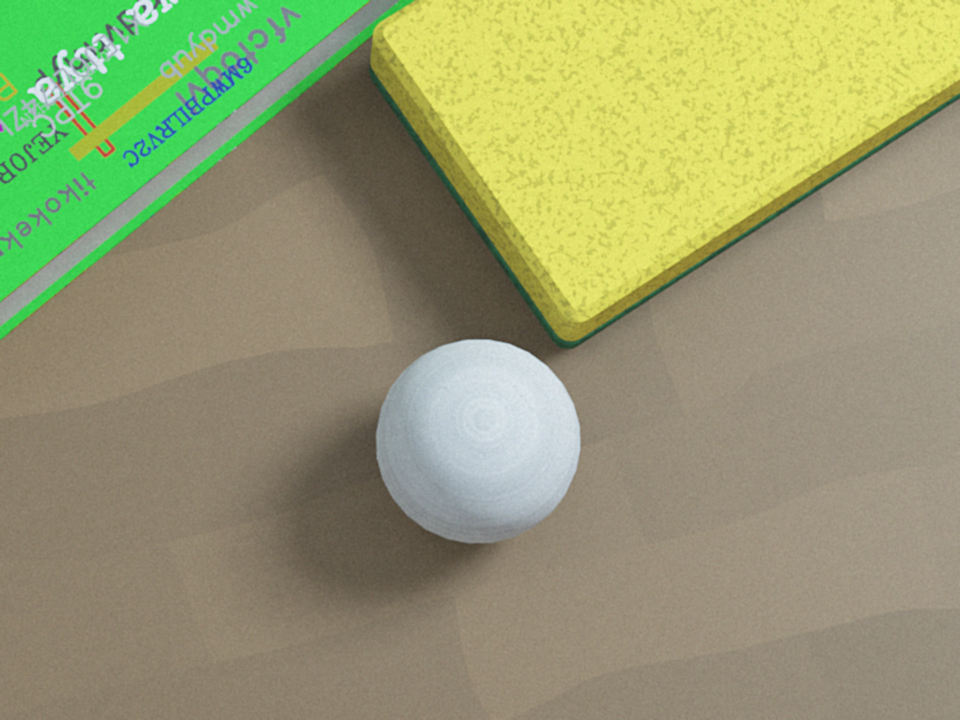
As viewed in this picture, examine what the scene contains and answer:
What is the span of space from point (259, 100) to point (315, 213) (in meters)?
0.026

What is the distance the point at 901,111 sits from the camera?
2.273ft

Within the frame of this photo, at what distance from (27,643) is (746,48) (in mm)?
185

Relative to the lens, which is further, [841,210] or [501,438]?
[841,210]

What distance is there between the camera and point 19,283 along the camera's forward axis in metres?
0.671

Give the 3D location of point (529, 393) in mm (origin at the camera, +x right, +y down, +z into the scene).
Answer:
(9, 6, 661)

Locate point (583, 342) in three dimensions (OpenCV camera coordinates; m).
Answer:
(0.021, -0.004, 0.701)

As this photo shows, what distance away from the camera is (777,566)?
69.4cm

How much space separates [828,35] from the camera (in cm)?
69.4

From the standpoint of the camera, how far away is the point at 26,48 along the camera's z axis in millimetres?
682

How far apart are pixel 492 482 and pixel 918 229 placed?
115 millimetres

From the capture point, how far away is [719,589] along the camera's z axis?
0.692 meters

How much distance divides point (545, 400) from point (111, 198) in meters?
0.094

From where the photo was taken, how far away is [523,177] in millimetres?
683

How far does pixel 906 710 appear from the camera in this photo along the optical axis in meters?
0.689

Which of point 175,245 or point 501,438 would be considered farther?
point 175,245
